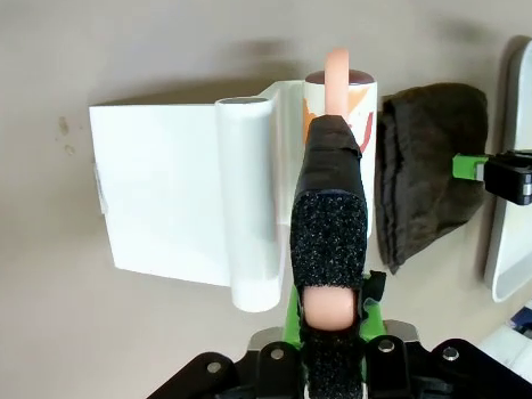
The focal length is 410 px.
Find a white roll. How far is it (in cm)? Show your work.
Location: (244, 119)
Edge pixels: (223, 206), (273, 203)
Span in pixels = sqrt((273 - 223)^2 + (206 - 203)^2) = 50 px
Real span: about 2.3 cm
Distance = focal length * real span / span in pixels = 410 * 2.3 / 50 = 18.9 cm
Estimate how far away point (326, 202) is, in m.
0.097
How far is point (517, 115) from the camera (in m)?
0.437
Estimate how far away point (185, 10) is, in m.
0.233
